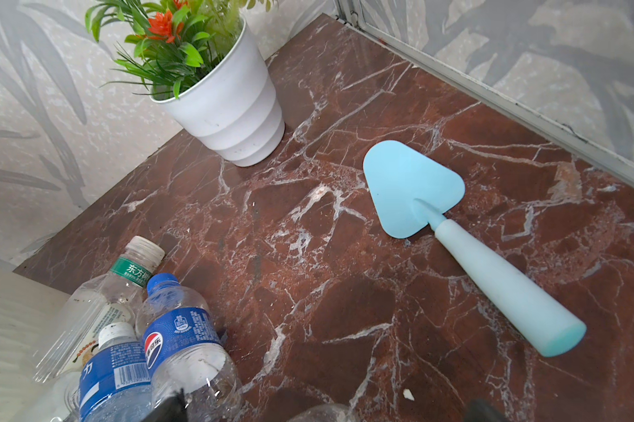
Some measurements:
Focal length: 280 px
Q: From the camera's perspective, is 'to the left of the blue-labelled bottle @ <113, 382>' a wrong description of where the white flowerpot @ <227, 109> is?
A: yes
Q: If the gripper moved sideways into the blue-labelled bottle @ <113, 382>, which side of the gripper, right or left, would lead into the contact, as the camera sees it?
A: left
Q: Suppose the blue trowel @ <415, 189> stays put and the white flowerpot @ <227, 109> gets nudged away from it. Seen from the camera, does the white flowerpot @ <227, 109> slide right or left?
A: left
Q: If y grows downward from the top of the photo, does the white flowerpot @ <227, 109> have a bigger y than the blue-labelled bottle @ <113, 382>?
A: no
